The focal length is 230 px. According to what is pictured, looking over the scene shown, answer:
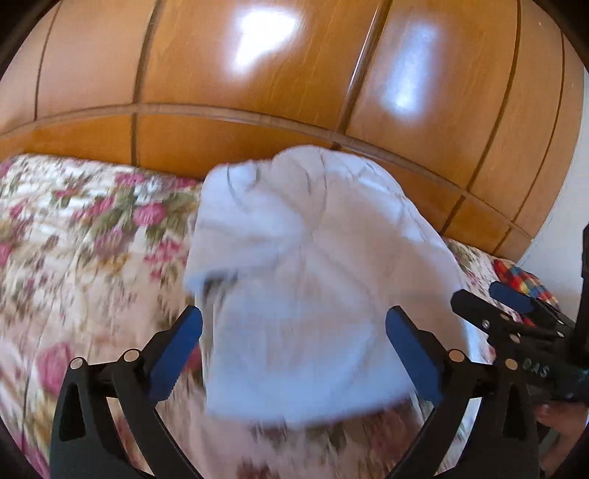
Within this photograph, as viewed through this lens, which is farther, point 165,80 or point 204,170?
point 204,170

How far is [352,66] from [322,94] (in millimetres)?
81

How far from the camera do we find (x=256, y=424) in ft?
0.43

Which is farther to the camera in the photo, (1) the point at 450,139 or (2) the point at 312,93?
(1) the point at 450,139

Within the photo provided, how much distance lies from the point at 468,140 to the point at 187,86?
640 millimetres

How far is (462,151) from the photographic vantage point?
0.42m

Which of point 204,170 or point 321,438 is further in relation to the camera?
point 204,170

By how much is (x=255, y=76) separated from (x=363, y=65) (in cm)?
19.7

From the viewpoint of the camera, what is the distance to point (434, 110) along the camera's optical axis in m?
0.36

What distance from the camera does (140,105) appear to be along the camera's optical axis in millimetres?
300

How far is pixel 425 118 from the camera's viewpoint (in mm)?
374

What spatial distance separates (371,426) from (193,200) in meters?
0.37

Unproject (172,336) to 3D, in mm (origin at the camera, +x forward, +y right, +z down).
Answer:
(80, -51, 38)

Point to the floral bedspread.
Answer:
(74, 258)

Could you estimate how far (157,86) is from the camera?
0.931 feet

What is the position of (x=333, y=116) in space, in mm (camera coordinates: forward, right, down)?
(374, 72, -241)

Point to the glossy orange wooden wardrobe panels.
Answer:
[258, 92]

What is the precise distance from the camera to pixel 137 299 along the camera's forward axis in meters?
0.19

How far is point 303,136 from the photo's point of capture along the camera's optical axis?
1.298 ft
